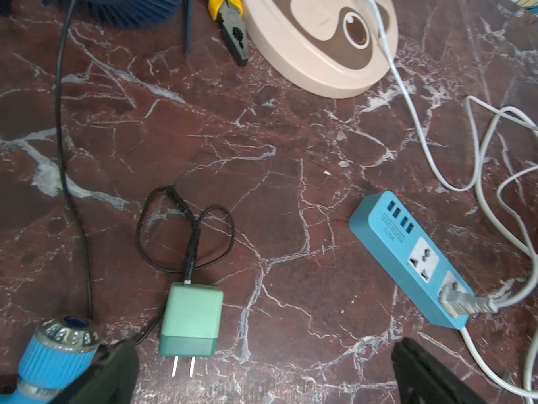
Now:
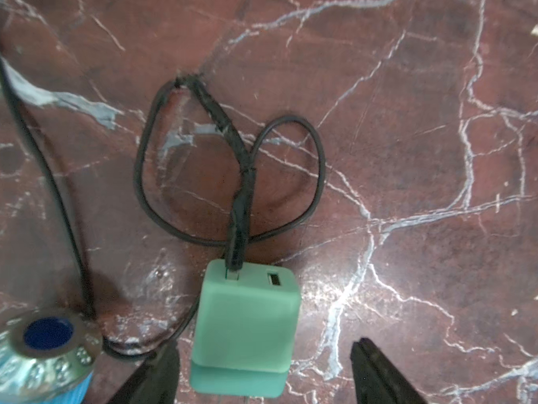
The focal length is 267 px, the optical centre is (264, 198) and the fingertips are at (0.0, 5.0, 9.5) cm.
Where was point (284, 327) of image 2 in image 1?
[215, 312]
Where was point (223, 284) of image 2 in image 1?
[182, 286]
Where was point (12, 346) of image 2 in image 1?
[61, 323]
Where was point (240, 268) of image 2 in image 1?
[191, 278]
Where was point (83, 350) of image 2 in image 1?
[95, 332]
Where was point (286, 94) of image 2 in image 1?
[215, 196]
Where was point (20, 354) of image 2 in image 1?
[65, 327]
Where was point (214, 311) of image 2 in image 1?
[176, 302]
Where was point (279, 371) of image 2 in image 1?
[212, 338]
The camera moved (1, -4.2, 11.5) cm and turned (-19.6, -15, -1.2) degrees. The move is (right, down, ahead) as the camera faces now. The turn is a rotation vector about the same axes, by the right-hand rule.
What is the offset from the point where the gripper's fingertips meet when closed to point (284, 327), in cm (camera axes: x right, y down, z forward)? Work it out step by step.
Match in image 1: (215, 312)
Lens distortion: small
Corrected for the turn = (215, 312) rotated by (19.6, 15, 1.2) degrees = (286, 213)
Parallax in y = 213 - 327 = -114 px
Pixels from centre = 213 - 198 = 15 px
Depth = (focal length * move down - pixels from centre * move ahead) / parallax = (267 * (-4.2) - 15 * 11.5) / (-114) = (-1121.4 - 172.5) / (-114) = -1293.9 / (-114) = 11.4 cm
Right of the camera: about 0.8 cm
Down from the camera: about 5.1 cm
Offset = (right, down, depth) - fingertips = (0.8, 5.1, 11.4) - (0.0, 5.0, 9.5) = (0.8, 0.1, 1.9) cm
Between the fingers? no
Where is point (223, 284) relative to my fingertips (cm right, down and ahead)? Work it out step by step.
Match in image 1: (182, 286)
Lens distortion: small
Corrected for the turn = (182, 286) rotated by (19.6, 15, 1.2) degrees = (256, 189)
Parallax in y = 189 - 284 = -95 px
Pixels from centre = 189 - 198 = -9 px
Depth = (focal length * move down - pixels from centre * move ahead) / parallax = (267 * (-4.2) - (-9) * 11.5) / (-95) = (-1121.4 - (-103.5)) / (-95) = -1017.9 / (-95) = 10.7 cm
Right of the camera: about -1.6 cm
Down from the camera: about 3.2 cm
Offset = (right, down, depth) - fingertips = (-1.6, 3.2, 10.7) - (0.0, 5.0, 9.5) = (-1.6, -1.8, 1.2) cm
Between the fingers? no
